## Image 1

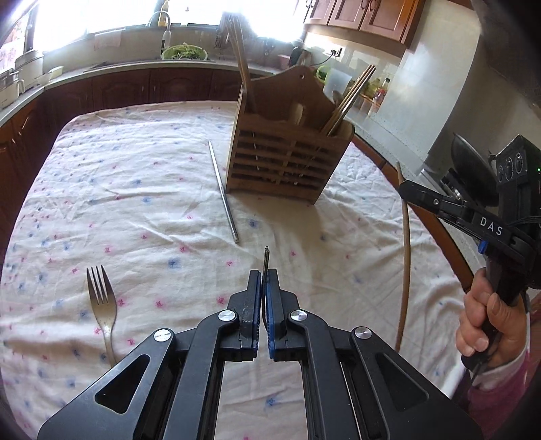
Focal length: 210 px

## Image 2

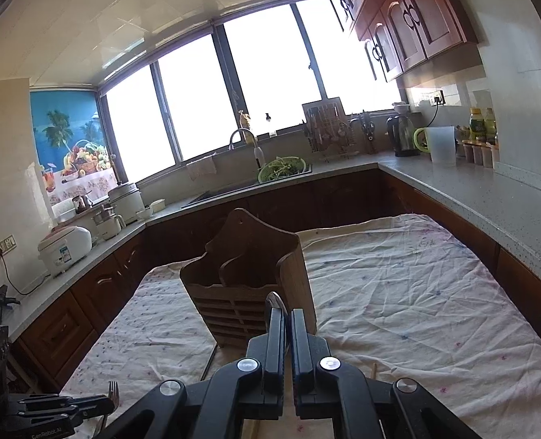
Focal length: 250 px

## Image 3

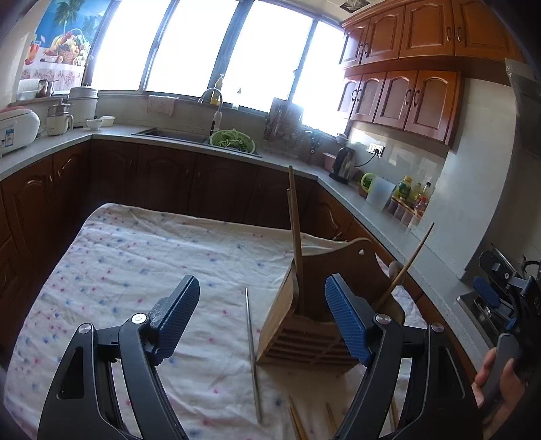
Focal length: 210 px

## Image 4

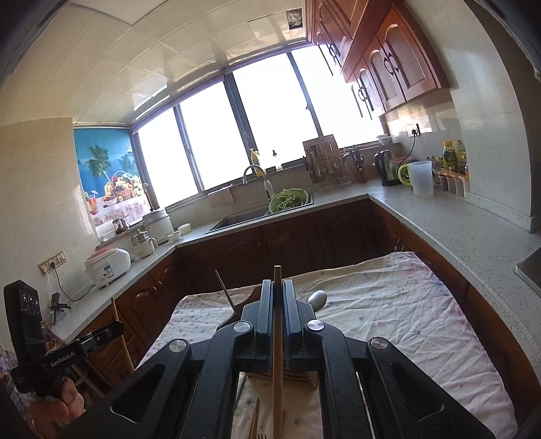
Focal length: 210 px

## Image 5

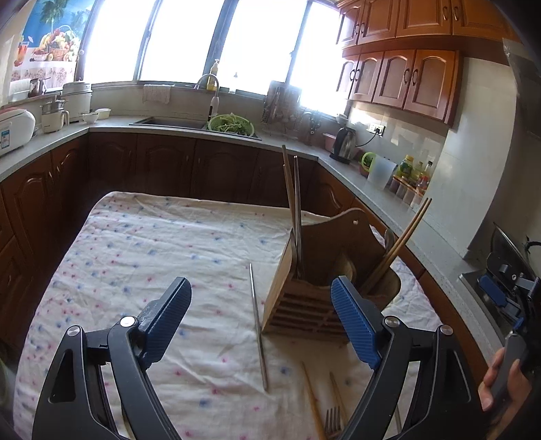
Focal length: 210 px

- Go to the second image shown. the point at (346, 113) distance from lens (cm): 170
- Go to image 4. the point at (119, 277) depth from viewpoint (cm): 112
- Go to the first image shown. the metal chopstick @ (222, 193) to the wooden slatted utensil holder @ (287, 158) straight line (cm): 10
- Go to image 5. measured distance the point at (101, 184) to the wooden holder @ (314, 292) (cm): 141
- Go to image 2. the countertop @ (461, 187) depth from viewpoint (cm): 53
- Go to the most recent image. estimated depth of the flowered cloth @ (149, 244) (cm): 34
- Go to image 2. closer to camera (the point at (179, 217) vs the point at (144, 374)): point at (144, 374)
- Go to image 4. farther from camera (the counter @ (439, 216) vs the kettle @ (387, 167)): kettle
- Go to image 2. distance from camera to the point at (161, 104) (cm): 196
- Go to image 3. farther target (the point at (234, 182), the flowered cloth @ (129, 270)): point at (234, 182)
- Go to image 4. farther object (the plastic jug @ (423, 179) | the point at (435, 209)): plastic jug @ (423, 179)
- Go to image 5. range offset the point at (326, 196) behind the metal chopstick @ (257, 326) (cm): 83
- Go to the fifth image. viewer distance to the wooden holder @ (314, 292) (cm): 22
